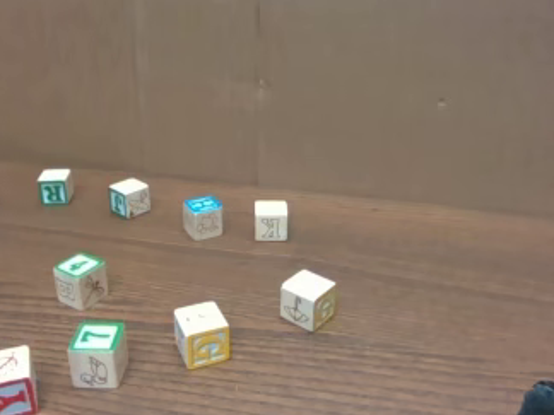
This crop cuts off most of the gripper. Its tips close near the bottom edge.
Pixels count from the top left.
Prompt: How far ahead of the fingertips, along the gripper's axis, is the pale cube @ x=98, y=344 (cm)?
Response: About 20.6 cm along the axis.

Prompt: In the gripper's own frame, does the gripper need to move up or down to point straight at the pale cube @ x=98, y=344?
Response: In the end effector's frame, pointing straight at the pale cube @ x=98, y=344 requires the gripper to move down.

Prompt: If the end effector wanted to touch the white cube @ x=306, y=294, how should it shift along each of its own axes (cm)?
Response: Go 3.6 cm right, 15.6 cm down and 26.8 cm forward.

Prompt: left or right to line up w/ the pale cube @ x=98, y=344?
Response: Pretty sure it's left.

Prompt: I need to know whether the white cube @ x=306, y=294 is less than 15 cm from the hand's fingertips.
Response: no

